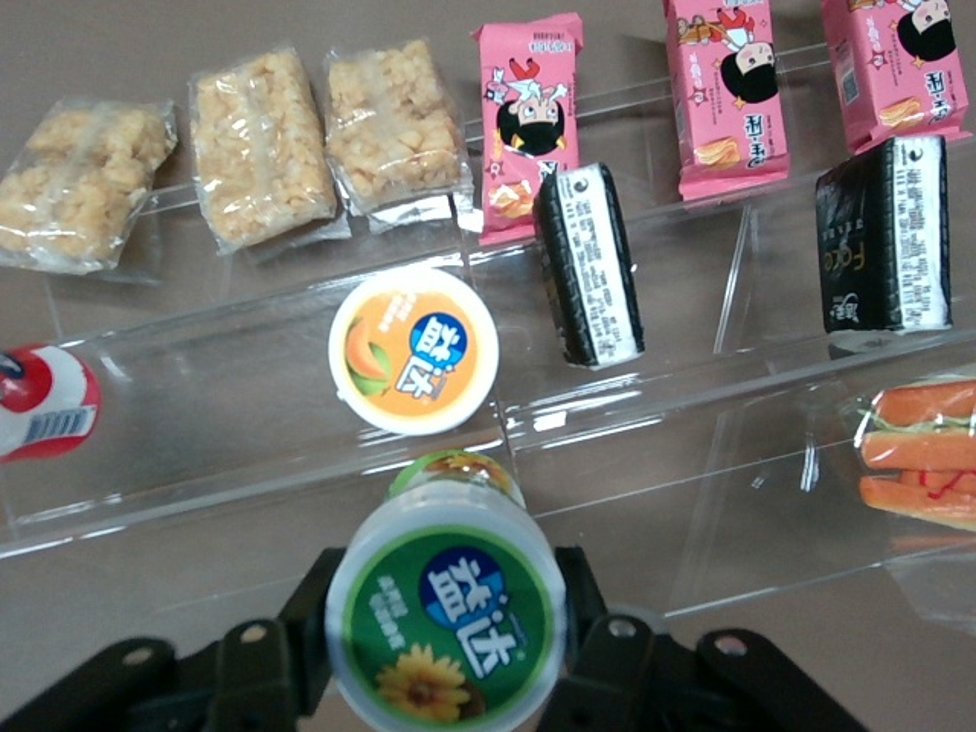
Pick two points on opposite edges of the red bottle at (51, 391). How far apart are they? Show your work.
Actual span ≈ 4.7 cm
Edges: (51, 346), (51, 456)
Span in pixels = 456 - 346 = 110 px
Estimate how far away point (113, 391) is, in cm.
35.2
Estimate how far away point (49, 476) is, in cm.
35.2
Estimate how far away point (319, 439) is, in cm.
35.6
